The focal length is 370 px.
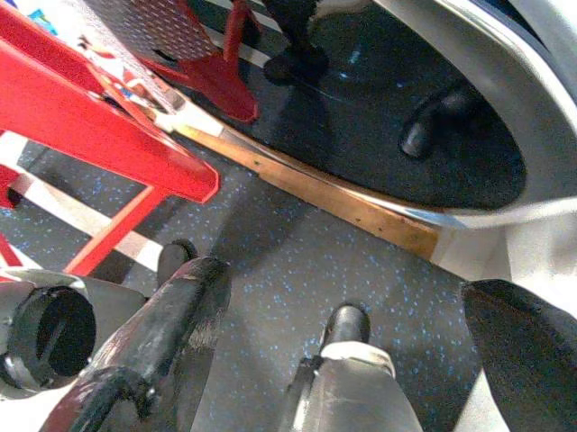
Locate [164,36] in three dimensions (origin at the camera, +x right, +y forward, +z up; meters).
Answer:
(-0.127, 0.370, 0.180)

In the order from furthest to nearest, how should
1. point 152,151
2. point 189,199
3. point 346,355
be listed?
point 189,199
point 152,151
point 346,355

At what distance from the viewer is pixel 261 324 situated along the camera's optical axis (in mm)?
628

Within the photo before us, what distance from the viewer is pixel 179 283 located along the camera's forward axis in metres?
0.076

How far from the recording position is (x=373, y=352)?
0.960 ft

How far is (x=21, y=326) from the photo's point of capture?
286mm

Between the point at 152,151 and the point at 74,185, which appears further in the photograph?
the point at 74,185

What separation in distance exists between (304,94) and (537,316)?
591 mm

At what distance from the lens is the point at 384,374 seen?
25.5cm

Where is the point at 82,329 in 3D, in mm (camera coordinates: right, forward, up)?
(-193, 339, -109)

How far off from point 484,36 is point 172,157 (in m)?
0.461

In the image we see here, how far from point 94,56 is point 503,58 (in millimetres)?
700

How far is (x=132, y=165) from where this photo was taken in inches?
18.37

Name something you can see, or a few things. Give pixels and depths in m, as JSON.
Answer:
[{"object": "red stool", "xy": [100, 135], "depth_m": 0.403}]

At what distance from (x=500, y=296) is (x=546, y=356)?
0.64 inches

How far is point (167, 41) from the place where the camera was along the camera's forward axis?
1.246 ft

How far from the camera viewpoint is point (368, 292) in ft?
1.984
